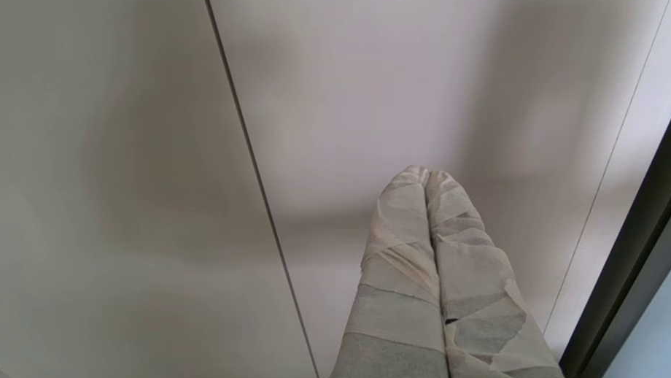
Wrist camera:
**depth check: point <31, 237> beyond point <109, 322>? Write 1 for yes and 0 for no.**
0

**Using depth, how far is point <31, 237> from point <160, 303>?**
Close to 0.201 m.

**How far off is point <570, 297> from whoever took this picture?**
Roughly 0.869 m from the viewpoint.

